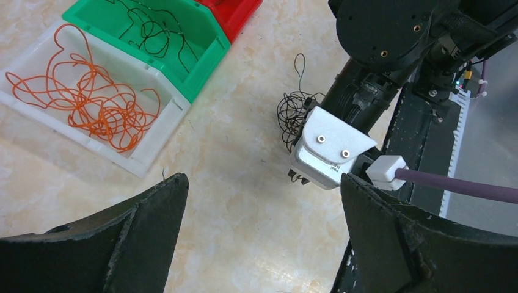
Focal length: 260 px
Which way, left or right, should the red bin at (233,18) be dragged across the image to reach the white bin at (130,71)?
left
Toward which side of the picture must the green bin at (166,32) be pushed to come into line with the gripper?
right
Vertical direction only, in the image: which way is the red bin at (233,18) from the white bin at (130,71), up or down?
up
